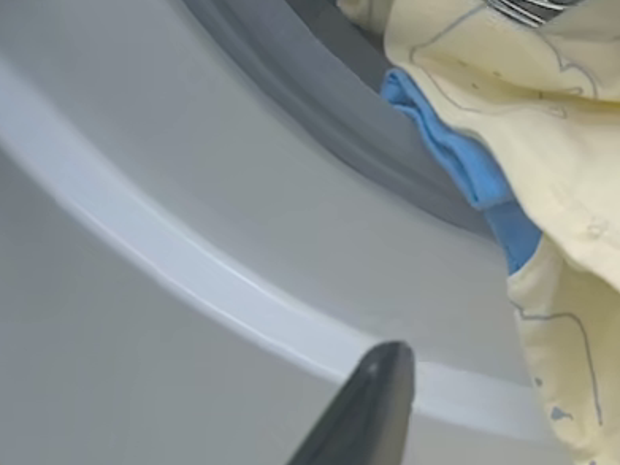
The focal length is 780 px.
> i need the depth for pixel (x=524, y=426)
28.1cm
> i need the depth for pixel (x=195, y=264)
27.8cm
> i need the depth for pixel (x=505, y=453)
28.8cm
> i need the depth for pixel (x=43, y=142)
27.5cm
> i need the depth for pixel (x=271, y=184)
26.8cm
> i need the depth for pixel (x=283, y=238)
27.7cm
